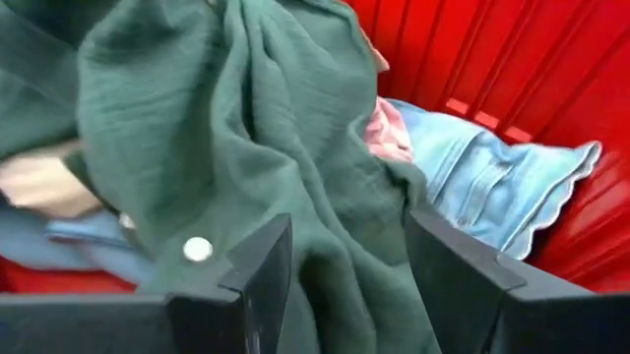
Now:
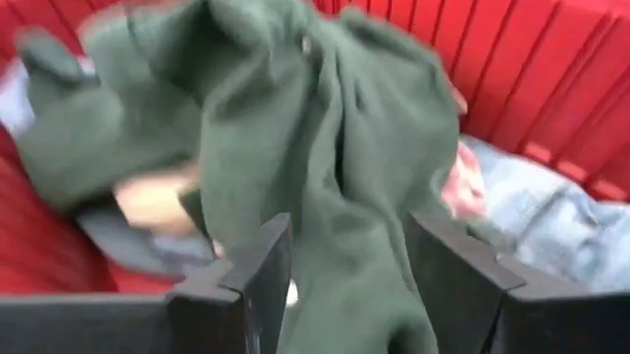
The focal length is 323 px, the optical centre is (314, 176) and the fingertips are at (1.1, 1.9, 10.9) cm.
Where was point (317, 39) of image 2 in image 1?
out of view
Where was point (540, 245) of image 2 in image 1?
[463, 190]
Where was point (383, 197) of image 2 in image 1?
[295, 138]
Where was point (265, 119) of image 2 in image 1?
[160, 65]
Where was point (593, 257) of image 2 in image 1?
[506, 195]
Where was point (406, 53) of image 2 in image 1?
[321, 6]
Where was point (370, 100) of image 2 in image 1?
[280, 46]
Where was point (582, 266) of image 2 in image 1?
[497, 204]
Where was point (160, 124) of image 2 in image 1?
[36, 80]
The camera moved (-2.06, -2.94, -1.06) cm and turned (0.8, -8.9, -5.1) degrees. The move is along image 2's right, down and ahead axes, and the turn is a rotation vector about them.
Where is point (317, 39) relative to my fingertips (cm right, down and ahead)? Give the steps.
Same point in image 1: out of view, so can't triangulate
Depth ≈ 24.2 cm
Right of the camera = (x - centre x) × depth / focal length = (317 - 314) × 24.2 / 323 = 0.2 cm
Down from the camera = (y - centre y) × depth / focal length = (39 - 176) × 24.2 / 323 = -10.3 cm
From the fingertips = (right, down, depth) - fingertips = (0.2, -10.3, 24.2) - (1.1, 1.9, 10.9) = (-0.9, -12.2, 13.3) cm
Would the fingertips close on that exact spot? no
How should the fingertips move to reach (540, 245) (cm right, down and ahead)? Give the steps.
Same point in image 1: (463, 190)
Lens distortion: small
Corrected for the turn = (463, 190) rotated by (-0.8, 8.9, 5.1) degrees = (527, 213)
Disparity in y = 213 - 245 = -32 px
Pixels from centre = 213 - 176 = 37 px
Depth = (focal length × move down - pixels from centre × move ahead) / disparity = (323 × (-2.94) - 37 × (-1.06)) / (-32) = (-949.62 - (-39.22)) / (-32) = -910.4 / (-32) = 28.4 cm
Right of the camera ≈ 20.2 cm
Down from the camera ≈ 6.1 cm
From the fingertips = (right, down, depth) - fingertips = (20.2, 6.1, 28.4) - (1.1, 1.9, 10.9) = (19.1, 4.2, 17.5) cm
Would the fingertips close on that exact spot? no
